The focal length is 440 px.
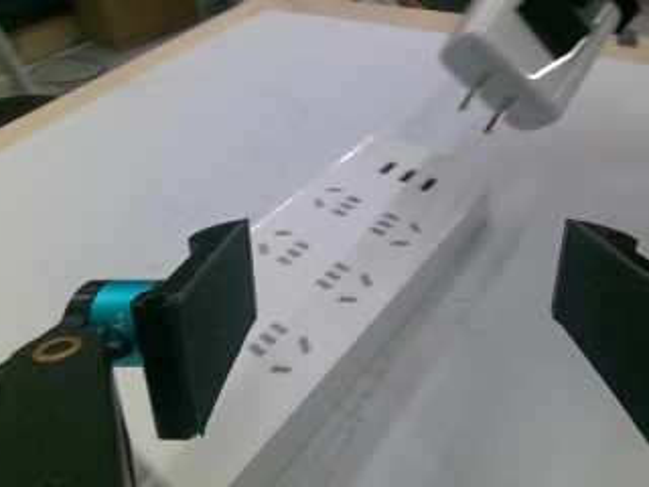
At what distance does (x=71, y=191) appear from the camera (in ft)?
1.079

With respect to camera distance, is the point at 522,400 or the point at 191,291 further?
the point at 522,400

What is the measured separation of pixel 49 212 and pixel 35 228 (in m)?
0.016

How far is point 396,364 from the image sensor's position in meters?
0.204

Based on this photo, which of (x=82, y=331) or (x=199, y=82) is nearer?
(x=82, y=331)

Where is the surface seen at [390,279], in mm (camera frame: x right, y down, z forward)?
(31, 16, 203)

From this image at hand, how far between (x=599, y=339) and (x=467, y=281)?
0.487ft

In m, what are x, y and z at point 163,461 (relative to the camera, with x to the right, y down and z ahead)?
(-0.055, 0.075, 0.157)

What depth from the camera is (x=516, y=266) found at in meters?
0.235

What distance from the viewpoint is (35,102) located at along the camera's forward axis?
97.6cm

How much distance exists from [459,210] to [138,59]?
0.426 metres

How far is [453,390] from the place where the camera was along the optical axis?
19.1 centimetres

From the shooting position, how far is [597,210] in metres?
0.259

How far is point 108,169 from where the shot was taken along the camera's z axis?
0.345m

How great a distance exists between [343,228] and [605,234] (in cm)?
14.9

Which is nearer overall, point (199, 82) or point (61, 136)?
point (61, 136)

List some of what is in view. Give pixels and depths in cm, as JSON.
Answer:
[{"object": "power strip", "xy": [362, 264], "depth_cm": 21.1}]

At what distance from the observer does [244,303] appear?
0.337 ft
